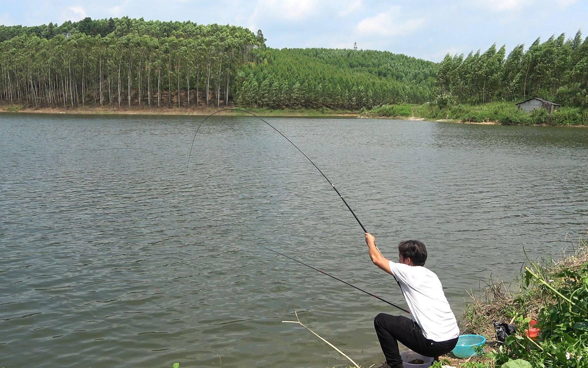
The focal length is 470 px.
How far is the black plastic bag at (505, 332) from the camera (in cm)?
546.9
